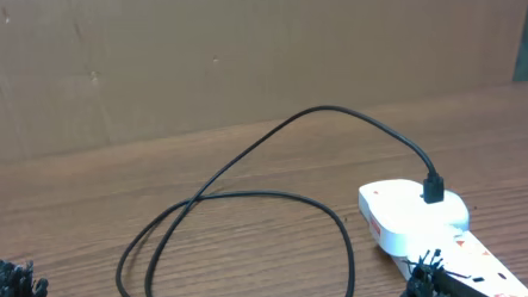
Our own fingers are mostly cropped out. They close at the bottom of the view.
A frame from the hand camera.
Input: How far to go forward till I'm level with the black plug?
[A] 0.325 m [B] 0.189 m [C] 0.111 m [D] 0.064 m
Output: [B]
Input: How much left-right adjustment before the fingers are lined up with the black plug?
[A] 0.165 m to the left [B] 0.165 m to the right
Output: [B]
